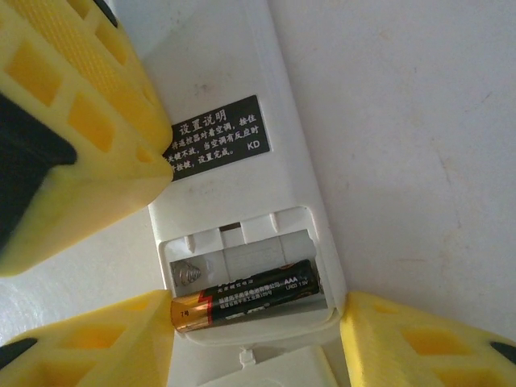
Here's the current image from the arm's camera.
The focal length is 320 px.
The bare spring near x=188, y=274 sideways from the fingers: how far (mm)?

left: 23 millimeters

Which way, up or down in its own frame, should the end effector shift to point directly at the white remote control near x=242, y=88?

up

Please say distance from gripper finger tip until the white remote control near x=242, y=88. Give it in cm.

about 6.5 centimeters

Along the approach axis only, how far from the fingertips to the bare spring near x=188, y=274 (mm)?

about 9 millimeters

